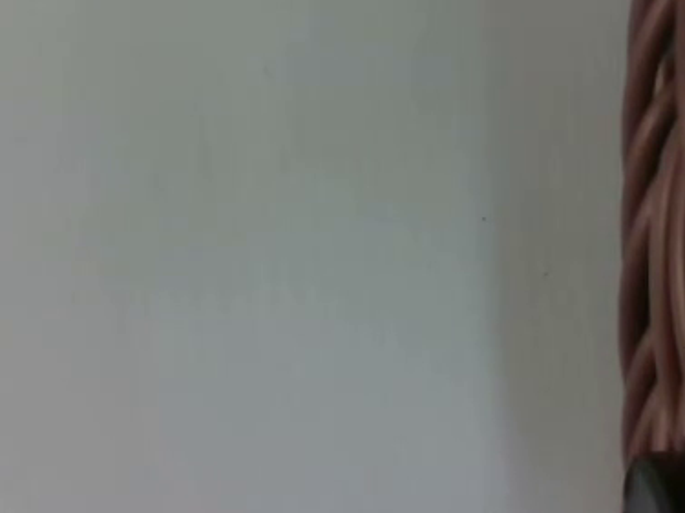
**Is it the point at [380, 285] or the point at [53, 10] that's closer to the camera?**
The point at [53, 10]

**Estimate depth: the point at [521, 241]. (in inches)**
Approx. 10.6 inches

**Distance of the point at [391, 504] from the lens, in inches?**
Approx. 10.4 inches

